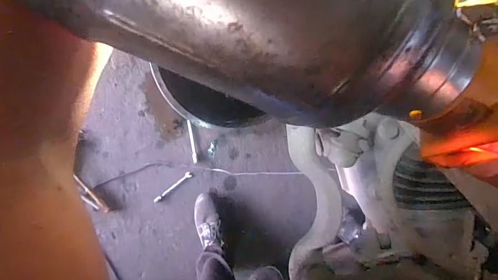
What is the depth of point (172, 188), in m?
1.34
